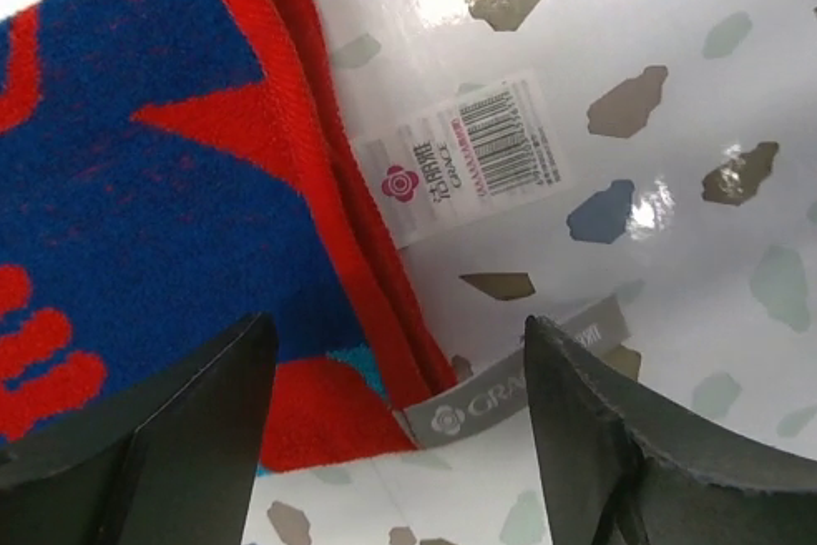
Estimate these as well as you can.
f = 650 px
Input: Closer to the jaws, the grey label near (485, 399) or is it the white barcode tag?
Output: The grey label
